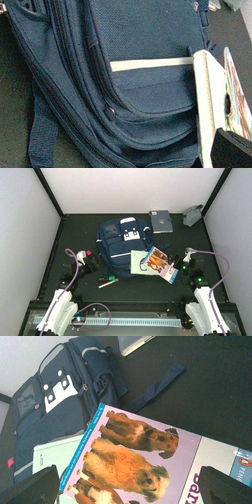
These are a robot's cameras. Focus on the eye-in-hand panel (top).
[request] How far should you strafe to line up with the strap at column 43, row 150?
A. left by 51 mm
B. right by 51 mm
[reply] A.
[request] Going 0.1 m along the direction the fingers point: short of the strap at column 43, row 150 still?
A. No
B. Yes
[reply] A.
